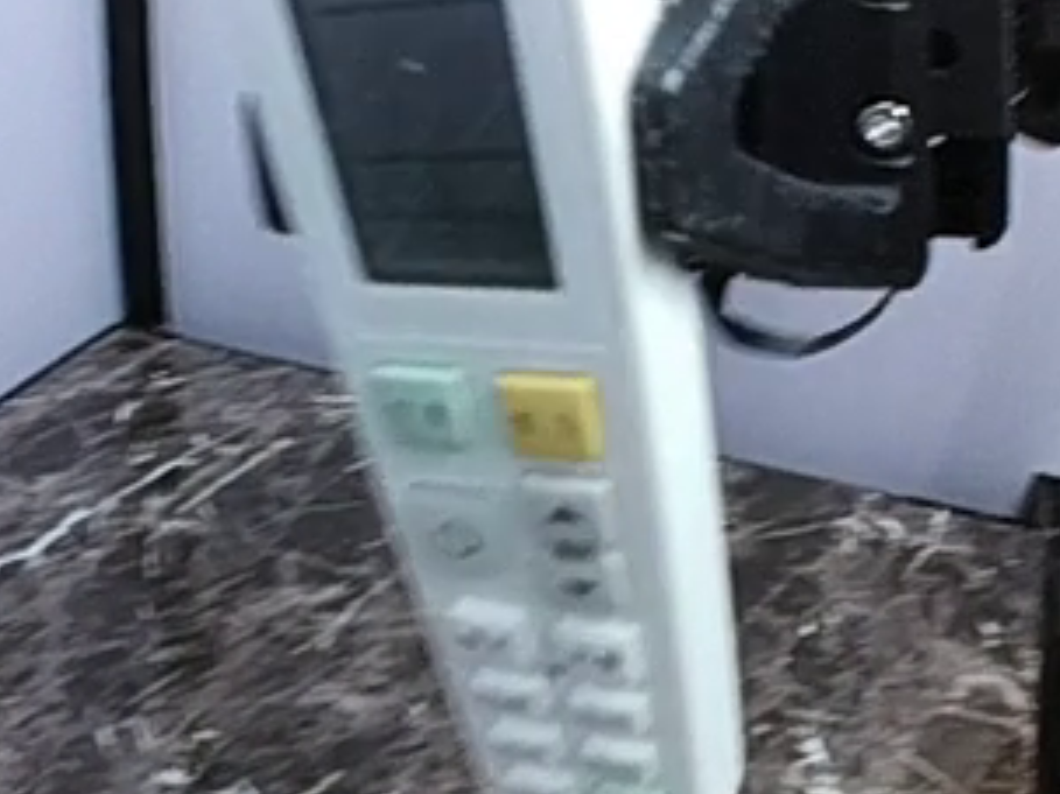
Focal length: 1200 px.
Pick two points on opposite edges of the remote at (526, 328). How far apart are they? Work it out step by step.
True size ≈ 3.8 cm
Opposite edges: (337, 356), (701, 304)
Size in the image = √((701 − 337)² + (356 − 304)²) = 368 px
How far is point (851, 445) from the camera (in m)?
0.838
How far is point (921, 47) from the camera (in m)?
0.154
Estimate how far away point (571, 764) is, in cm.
15.6
